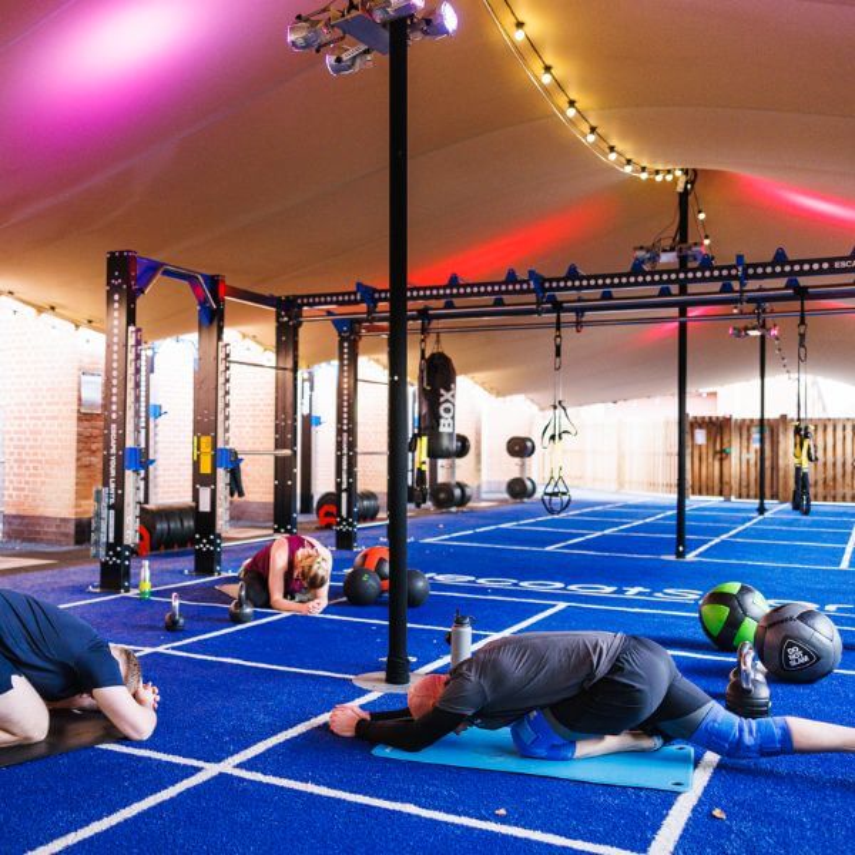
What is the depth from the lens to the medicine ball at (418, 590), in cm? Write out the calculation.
Edge pixels: (416, 570), (416, 607)
Physical size across the view ≈ 28.4 cm
Size in the image = 607 − 570 = 37 px
Focal length ≈ 860 px
Distance from the camera = focal length × physical size / size in the image = 860 × 28.4 / 37 = 660.1 cm
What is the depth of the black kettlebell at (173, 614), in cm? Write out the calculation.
Edge pixels: (173, 592), (173, 631)
Physical size across the view ≈ 25.5 cm
Size in the image = 631 − 592 = 39 px
Distance from the camera = focal length × physical size / size in the image = 860 × 25.5 / 39 = 562.3 cm
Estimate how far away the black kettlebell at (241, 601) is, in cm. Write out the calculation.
Edge pixels: (242, 581), (240, 623)
Physical size across the view ≈ 28.9 cm
Size in the image = √((242 − 240)² + (623 − 581)²) = 42 px
Distance from the camera = focal length × physical size / size in the image = 860 × 28.9 / 42 = 591.8 cm
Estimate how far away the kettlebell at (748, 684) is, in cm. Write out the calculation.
Edge pixels: (748, 641), (748, 718)
Physical size across the view ≈ 33.9 cm
Size in the image = 718 − 641 = 77 px
Distance from the camera = focal length × physical size / size in the image = 860 × 33.9 / 77 = 378.6 cm
